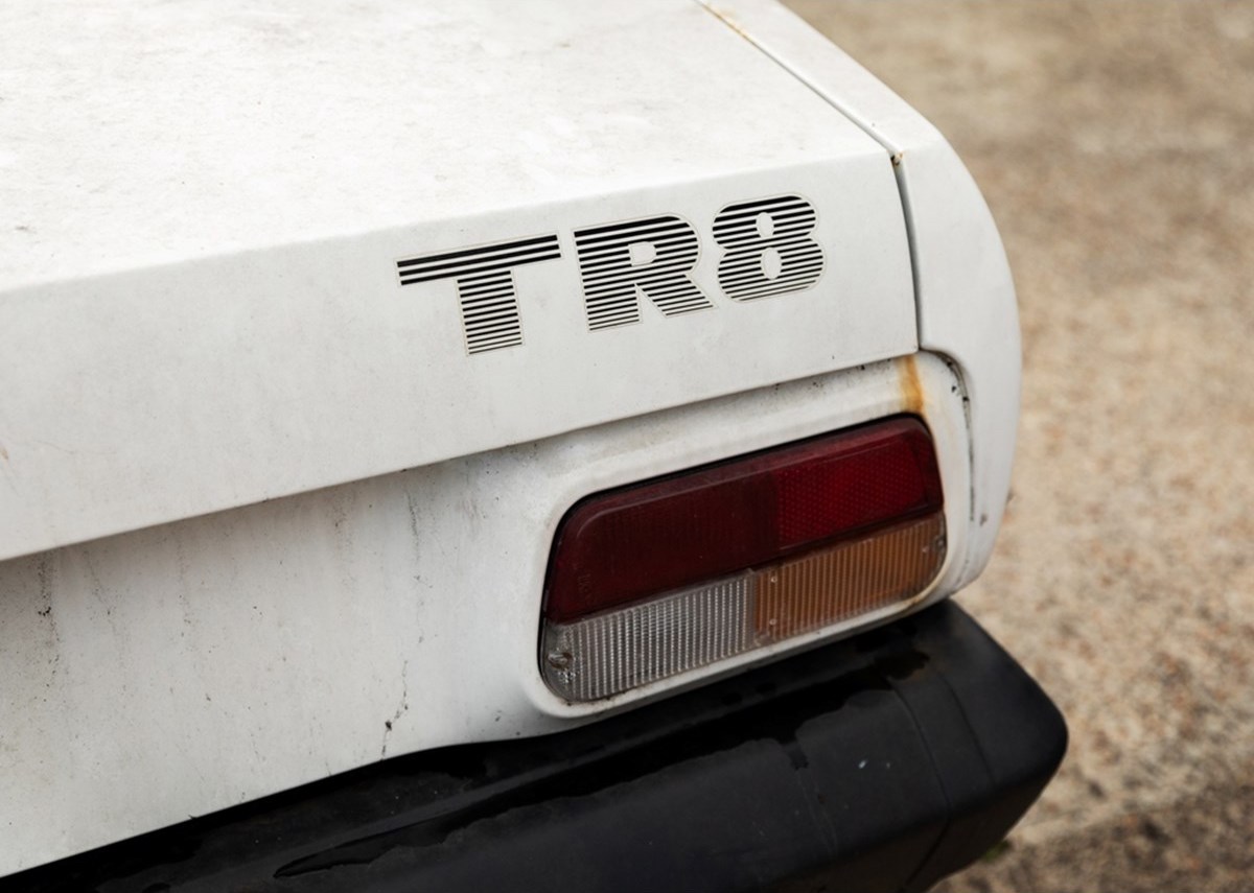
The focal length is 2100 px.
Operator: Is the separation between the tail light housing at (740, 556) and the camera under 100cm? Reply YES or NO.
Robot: NO.
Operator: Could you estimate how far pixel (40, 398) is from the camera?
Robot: 128cm.
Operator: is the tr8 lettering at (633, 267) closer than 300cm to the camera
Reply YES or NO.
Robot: YES.
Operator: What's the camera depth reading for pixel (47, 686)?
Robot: 139cm.
